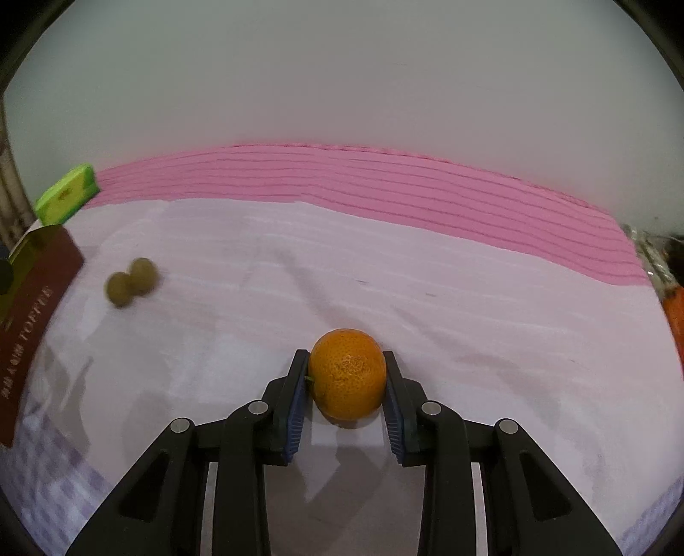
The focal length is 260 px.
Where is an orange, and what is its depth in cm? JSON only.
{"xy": [347, 369], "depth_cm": 9.0}
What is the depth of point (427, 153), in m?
0.292
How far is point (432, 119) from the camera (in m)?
0.260
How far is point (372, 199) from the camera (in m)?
0.219
